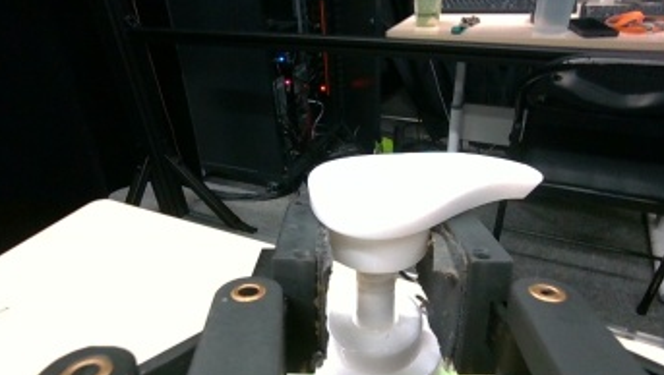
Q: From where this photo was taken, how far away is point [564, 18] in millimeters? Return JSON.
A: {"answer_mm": 981}
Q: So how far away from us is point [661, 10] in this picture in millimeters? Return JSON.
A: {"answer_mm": 1026}
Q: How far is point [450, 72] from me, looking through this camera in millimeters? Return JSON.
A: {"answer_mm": 1903}
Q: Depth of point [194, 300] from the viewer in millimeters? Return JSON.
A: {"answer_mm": 480}
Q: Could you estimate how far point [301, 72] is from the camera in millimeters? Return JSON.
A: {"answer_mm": 1977}
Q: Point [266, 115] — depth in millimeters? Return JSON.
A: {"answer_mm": 1664}
